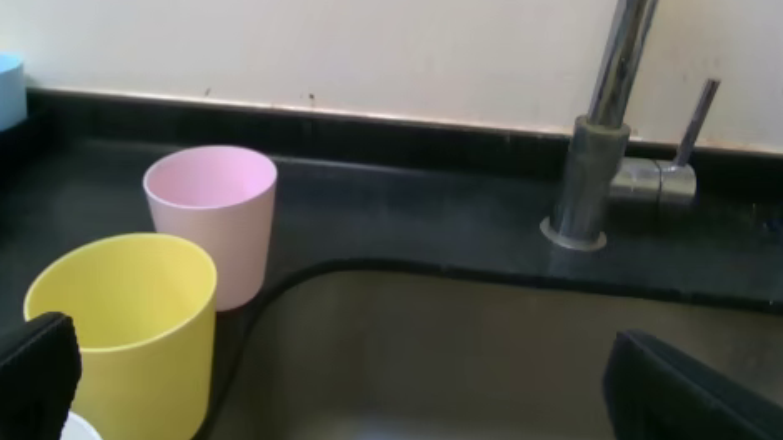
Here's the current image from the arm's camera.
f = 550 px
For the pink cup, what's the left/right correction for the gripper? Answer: My estimate is 7.4 centimeters left.
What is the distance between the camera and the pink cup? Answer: Roughly 28.6 centimeters.
